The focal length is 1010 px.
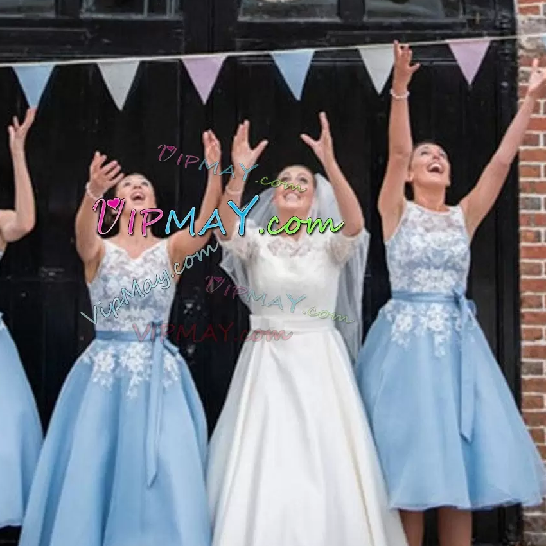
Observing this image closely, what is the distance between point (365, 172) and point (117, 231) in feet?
4.09

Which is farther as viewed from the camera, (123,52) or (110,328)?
(123,52)

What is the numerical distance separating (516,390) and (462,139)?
1231mm

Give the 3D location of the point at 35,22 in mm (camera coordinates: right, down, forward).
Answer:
(-1164, -1225, 4860)

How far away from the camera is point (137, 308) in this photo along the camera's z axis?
3.71m

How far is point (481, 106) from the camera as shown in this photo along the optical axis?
4965 millimetres

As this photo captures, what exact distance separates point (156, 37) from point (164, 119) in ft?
1.32

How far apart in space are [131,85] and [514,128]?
186cm

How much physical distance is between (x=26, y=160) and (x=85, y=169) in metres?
0.30

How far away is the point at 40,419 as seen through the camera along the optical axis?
14.8 ft

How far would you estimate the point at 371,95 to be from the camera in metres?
4.95

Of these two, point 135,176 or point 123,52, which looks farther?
point 123,52

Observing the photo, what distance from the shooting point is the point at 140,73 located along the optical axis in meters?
4.88

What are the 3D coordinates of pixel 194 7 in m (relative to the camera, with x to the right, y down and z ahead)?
(-0.39, -1.30, 4.91)

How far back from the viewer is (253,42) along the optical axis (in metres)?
4.92

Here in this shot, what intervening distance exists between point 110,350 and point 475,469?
1387 mm

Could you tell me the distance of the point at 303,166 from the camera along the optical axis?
463 centimetres

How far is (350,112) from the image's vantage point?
4.94 meters

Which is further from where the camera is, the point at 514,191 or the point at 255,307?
the point at 514,191

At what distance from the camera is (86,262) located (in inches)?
149

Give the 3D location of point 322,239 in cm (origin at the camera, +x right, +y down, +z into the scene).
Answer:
(18, -12, 381)
